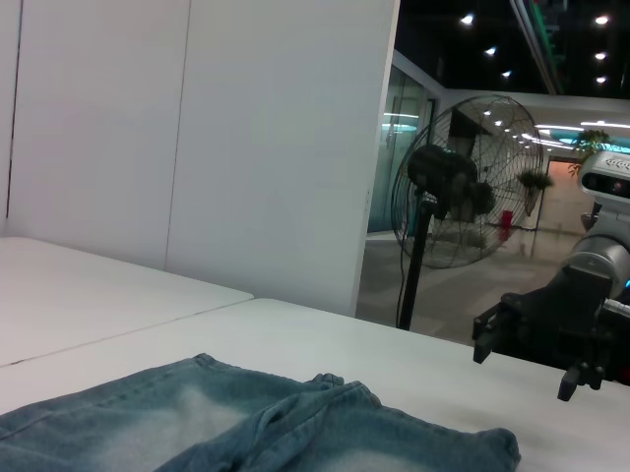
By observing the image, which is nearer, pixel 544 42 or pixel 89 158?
pixel 89 158

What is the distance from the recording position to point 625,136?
19.427 ft

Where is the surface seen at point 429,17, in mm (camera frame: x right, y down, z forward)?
(1270, -2327, 6318)

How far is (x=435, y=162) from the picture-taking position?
1.831 metres

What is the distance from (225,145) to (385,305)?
2.930 meters

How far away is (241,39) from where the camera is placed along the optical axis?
3.500 ft

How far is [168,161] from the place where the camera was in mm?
1141

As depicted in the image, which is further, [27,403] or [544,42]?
[544,42]

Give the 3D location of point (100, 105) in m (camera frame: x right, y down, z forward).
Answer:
(-0.407, -0.263, 1.188)

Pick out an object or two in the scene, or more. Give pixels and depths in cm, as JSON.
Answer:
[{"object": "standing fan", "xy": [463, 188], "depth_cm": 184.2}]

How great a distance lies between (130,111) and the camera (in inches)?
45.84

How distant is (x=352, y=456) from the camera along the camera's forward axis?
48.1 cm

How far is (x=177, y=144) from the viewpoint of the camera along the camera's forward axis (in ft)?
3.709

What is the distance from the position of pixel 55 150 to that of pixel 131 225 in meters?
0.235

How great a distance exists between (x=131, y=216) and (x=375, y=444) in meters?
0.816

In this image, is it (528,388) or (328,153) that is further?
(328,153)

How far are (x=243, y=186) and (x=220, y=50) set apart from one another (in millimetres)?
247

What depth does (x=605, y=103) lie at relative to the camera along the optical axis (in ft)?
19.739
